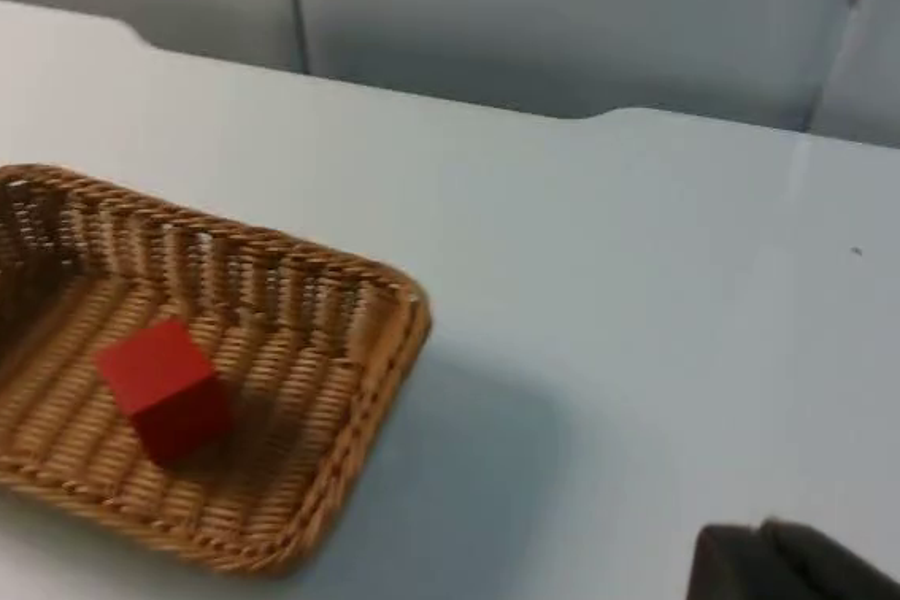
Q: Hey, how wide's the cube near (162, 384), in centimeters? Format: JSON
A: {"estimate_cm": 5.2}
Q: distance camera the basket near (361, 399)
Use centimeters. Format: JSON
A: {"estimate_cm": 48.9}
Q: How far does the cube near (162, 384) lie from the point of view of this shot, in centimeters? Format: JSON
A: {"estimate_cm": 50.5}
